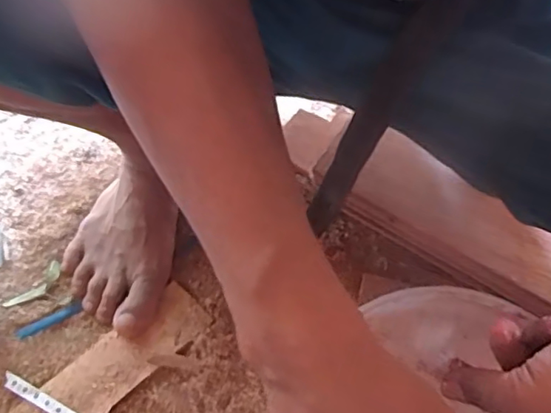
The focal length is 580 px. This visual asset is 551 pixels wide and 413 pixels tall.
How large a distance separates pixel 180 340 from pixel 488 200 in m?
0.324

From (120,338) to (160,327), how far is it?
37 mm

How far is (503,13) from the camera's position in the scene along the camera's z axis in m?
0.409

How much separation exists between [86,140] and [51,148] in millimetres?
38

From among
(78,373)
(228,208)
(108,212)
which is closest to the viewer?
(228,208)

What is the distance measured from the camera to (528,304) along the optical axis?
1.775 feet

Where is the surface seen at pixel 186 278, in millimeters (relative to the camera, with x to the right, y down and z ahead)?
(-88, 70, 557)

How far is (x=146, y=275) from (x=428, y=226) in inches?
10.84

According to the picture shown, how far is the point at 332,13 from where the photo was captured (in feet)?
1.176

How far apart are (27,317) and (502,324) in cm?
40.4

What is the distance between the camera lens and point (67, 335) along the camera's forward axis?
519mm

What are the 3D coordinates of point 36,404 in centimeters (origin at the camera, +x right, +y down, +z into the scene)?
(-20.3, 16.8, 47.4)

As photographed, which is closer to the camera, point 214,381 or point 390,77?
point 390,77

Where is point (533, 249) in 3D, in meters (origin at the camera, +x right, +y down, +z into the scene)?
(0.240, 0.041, 0.564)

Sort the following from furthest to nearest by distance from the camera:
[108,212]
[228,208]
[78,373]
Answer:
[108,212] → [78,373] → [228,208]

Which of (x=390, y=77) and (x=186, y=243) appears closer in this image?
(x=390, y=77)

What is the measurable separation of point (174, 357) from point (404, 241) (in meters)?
0.245

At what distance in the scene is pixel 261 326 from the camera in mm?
234

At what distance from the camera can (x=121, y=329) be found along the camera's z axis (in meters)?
0.508

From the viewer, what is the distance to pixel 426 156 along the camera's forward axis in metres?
0.591

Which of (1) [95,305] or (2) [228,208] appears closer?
(2) [228,208]

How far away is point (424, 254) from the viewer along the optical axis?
57.0 centimetres

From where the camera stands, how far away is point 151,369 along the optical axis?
1.648ft
